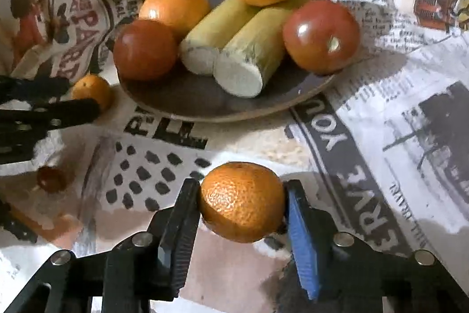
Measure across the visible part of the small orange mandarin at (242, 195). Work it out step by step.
Real size ≈ 3.3 cm
Opposite edges: (242, 162), (242, 243)
Size in the image = 243 - 162 = 81 px
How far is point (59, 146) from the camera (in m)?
0.19
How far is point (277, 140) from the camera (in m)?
0.16
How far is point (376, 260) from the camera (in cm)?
6.3
